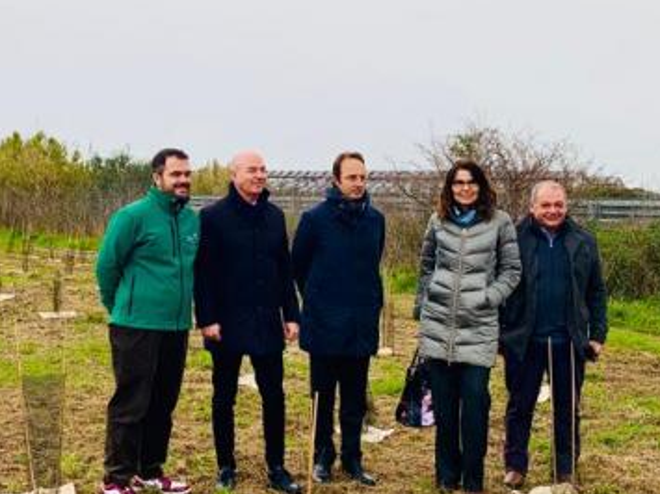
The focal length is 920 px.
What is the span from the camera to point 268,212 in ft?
13.7

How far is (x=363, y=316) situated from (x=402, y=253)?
11.1m

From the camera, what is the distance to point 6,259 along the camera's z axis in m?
16.3

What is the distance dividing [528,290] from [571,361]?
0.39 m

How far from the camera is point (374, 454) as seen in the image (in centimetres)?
518

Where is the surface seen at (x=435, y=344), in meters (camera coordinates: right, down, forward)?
(0.48, 0.45, 4.32)

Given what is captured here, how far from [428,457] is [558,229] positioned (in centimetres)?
148

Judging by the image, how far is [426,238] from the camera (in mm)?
4634

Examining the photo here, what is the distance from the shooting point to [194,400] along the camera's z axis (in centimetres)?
630

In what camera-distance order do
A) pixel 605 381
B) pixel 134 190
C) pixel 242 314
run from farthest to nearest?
pixel 134 190 → pixel 605 381 → pixel 242 314

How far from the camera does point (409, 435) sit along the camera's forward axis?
5.65 meters

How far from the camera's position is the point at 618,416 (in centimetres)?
653

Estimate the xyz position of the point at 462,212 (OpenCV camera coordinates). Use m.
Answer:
(0.60, -0.16, 4.37)

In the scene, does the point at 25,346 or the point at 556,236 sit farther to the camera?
the point at 25,346

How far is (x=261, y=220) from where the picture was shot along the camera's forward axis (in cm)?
412

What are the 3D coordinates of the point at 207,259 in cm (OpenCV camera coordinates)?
(-56, 6, 412)

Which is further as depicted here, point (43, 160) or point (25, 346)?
point (43, 160)

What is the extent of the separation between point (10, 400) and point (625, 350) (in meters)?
6.50

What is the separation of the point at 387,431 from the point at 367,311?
1637 millimetres

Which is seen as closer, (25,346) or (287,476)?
(287,476)

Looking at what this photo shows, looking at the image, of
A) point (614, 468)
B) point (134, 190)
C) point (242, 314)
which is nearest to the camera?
point (242, 314)

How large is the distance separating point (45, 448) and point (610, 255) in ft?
34.2

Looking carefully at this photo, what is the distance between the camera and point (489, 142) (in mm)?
13967
